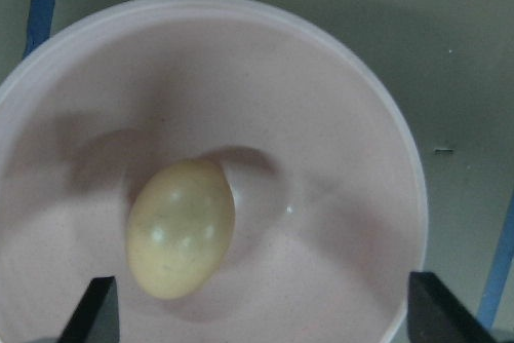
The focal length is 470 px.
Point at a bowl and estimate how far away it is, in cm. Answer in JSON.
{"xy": [322, 125], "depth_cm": 19.5}
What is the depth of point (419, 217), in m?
0.160
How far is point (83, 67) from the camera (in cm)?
16.1
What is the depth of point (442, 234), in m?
0.229
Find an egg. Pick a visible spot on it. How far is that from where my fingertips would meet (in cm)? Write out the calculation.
Where the fingertips would meet: pixel (259, 287), depth: about 16.0 cm
Egg: pixel (181, 226), depth: about 18.2 cm
Ahead = object depth - fingertip depth = 18.2 - 16.0 = 2.2 cm
Right of the fingertips: about -2.8 cm
Down from the fingertips: about -1.5 cm
Straight-line distance = sqrt(ahead^2 + right^2 + down^2) = sqrt(2.2^2 + (-2.8)^2 + (-1.5)^2) = 3.9 cm
